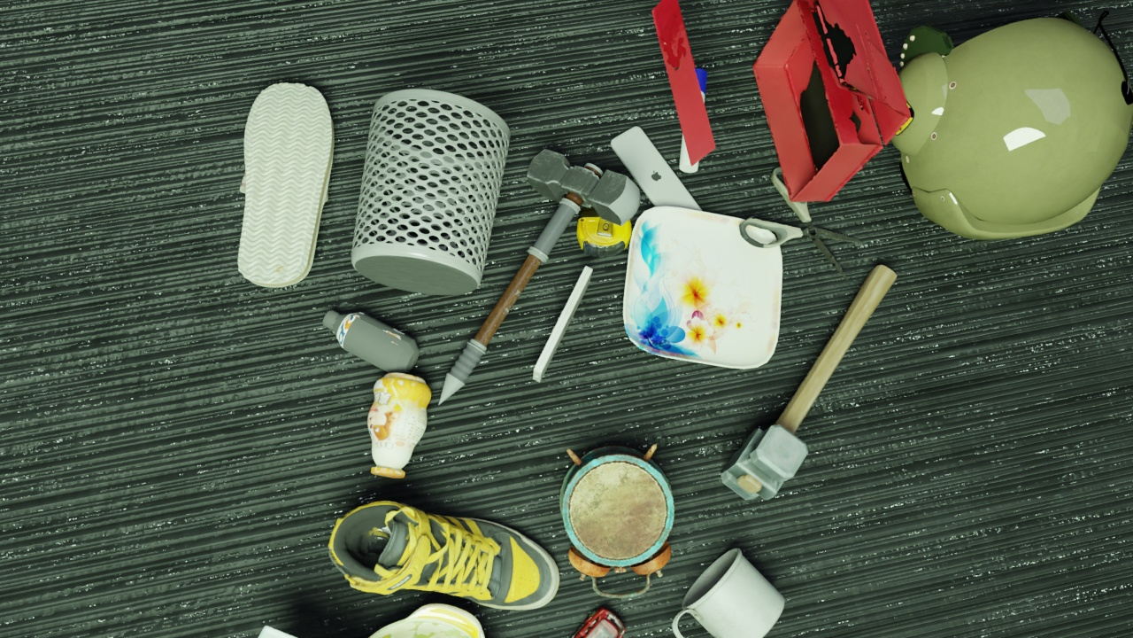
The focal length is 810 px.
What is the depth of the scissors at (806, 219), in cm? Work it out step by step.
Opposite edges: (774, 168), (861, 248)
True size parallel to the image plane: about 14.4 cm
Apparent size = sqrt((861 - 774)^2 + (248 - 168)^2) = 118 px
Distance from the camera = focal length * true size / apparent size = 810 * 14.4 / 118 = 98.8 cm
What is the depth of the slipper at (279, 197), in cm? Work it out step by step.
Opposite edges: (291, 83), (278, 288)
True size parallel to the image plane: about 24.1 cm
Apparent size = sqrt((291 - 278)^2 + (288 - 83)^2) = 205 px
Distance from the camera = focal length * true size / apparent size = 810 * 24.1 / 205 = 95.2 cm
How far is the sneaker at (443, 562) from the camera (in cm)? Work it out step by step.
Opposite edges: (328, 541), (559, 570)
True size parallel to the image plane: about 23.2 cm
Apparent size = sqrt((559 - 328)^2 + (570 - 541)^2) = 233 px
Distance from the camera = focal length * true size / apparent size = 810 * 23.2 / 233 = 80.7 cm
